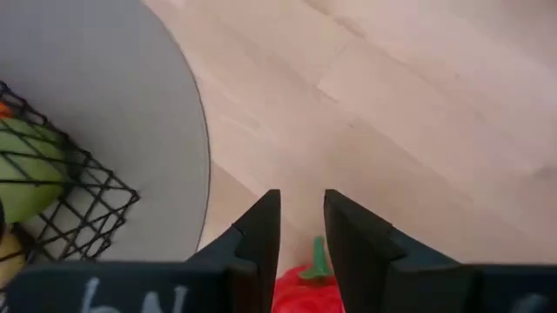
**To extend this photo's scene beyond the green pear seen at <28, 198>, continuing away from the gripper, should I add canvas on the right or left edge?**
Left.

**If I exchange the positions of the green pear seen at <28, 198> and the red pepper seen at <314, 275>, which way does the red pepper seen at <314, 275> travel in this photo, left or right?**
Left.

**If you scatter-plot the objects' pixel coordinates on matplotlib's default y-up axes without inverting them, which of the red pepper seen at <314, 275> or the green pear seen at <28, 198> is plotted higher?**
The red pepper.

